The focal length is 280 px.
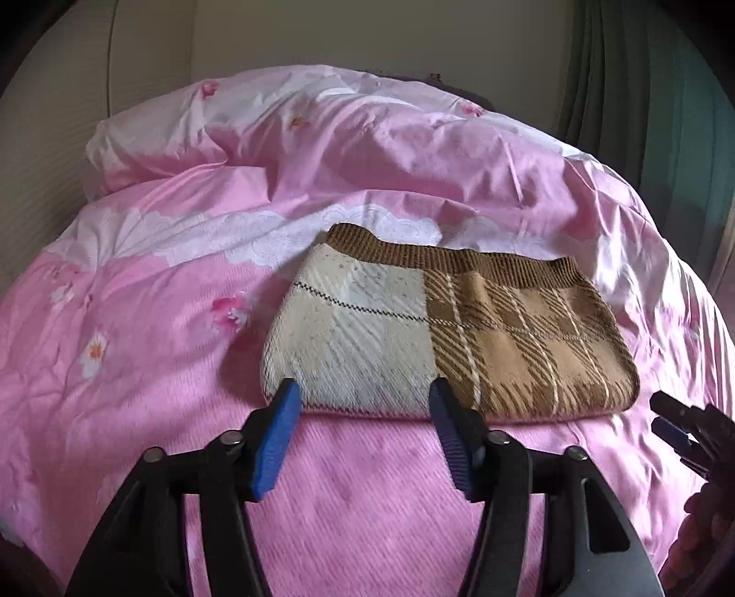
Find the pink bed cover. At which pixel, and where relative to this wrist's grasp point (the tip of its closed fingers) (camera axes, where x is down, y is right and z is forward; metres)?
[138, 391], offset (0.030, -0.183, 0.038)

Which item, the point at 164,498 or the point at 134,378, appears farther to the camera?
the point at 134,378

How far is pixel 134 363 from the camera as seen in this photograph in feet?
0.615

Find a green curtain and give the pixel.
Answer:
[643,92]

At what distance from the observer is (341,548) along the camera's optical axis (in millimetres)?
121

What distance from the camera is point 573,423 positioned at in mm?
200

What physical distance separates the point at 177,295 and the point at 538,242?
0.468 m

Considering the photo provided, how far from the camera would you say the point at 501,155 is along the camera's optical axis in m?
0.362

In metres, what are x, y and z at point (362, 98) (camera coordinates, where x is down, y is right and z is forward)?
(-0.367, -0.003, 0.389)

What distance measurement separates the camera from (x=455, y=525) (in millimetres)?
133

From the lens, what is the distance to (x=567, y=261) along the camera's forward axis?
0.329 metres

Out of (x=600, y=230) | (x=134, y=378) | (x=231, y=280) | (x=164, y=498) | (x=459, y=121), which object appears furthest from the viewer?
(x=459, y=121)

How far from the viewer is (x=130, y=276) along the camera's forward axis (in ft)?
0.830

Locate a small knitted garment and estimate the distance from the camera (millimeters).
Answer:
(441, 331), 228 millimeters

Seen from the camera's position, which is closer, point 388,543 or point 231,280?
point 388,543

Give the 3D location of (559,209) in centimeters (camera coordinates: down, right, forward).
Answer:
(-15.4, 29.7, 33.3)

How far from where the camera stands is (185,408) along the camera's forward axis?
0.577 feet

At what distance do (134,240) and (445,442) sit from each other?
465 mm

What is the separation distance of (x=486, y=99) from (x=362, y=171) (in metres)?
1.936

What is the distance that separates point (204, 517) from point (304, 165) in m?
0.470
